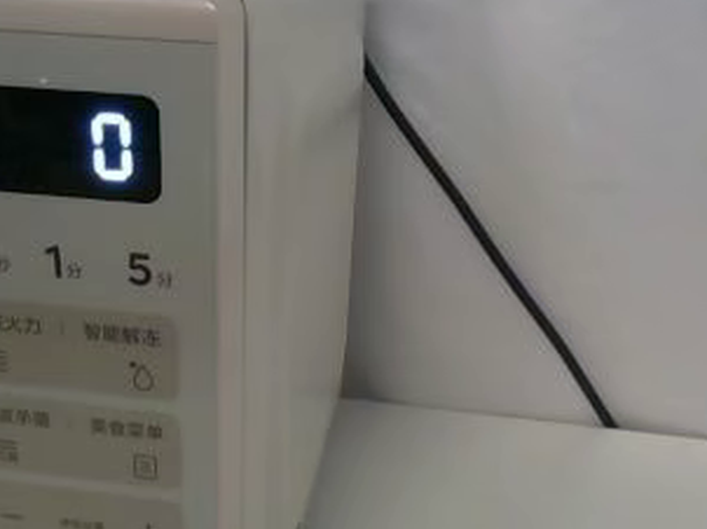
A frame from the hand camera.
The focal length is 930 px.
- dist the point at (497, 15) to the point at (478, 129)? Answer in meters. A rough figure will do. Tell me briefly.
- Approximately 0.06 meters.
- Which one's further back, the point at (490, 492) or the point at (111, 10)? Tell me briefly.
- The point at (490, 492) is further away.
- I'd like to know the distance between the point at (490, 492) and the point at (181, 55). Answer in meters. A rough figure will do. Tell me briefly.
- 0.34 meters
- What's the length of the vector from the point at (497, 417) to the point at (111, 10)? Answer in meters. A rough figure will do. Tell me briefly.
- 0.41 meters or so.
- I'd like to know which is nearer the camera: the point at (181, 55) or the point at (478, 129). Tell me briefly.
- The point at (181, 55) is nearer.
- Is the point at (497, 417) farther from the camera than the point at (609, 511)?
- Yes
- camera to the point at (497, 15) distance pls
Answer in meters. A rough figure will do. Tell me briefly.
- Looks like 0.47 meters.
